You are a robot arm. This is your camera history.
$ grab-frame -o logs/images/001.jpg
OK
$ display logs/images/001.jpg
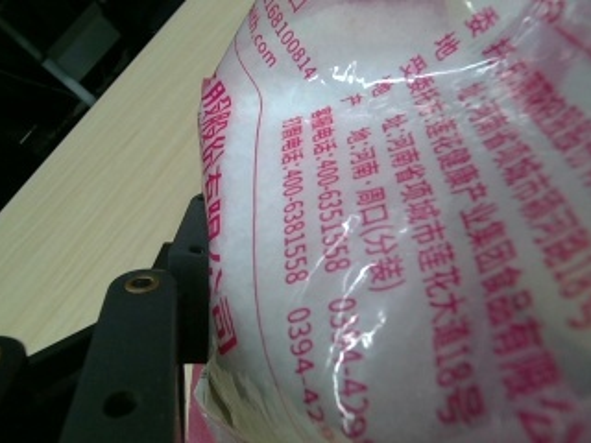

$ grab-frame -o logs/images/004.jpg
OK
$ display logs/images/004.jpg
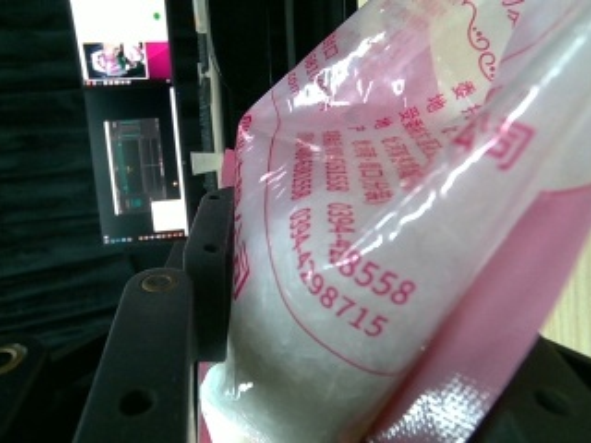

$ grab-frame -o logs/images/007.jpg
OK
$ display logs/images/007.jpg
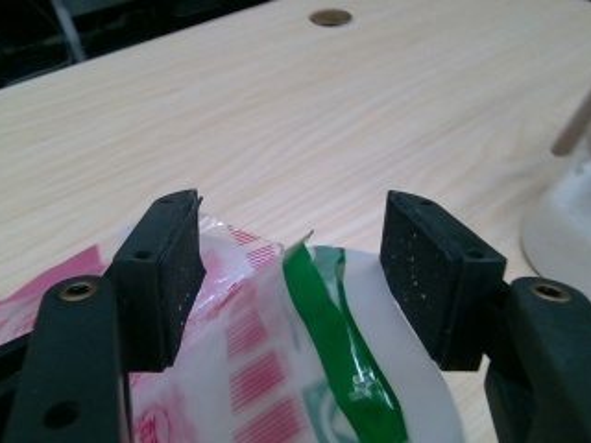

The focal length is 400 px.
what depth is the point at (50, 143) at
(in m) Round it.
0.32 m or so.
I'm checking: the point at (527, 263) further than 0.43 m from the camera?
No.
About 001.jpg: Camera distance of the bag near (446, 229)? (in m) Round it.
Somewhere near 0.06 m.
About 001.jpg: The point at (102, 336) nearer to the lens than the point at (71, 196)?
Yes.
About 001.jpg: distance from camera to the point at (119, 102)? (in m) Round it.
About 0.40 m from the camera.
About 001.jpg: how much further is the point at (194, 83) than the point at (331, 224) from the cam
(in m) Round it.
Looks like 0.28 m.
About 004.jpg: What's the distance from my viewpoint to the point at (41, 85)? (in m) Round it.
Maybe 2.04 m.
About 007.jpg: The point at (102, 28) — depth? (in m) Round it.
Approximately 1.79 m.
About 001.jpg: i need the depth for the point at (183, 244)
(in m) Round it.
0.09 m or so.
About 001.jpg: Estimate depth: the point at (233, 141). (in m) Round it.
Estimated at 0.09 m.
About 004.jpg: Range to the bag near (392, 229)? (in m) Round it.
The bag near (392, 229) sits about 0.07 m away.
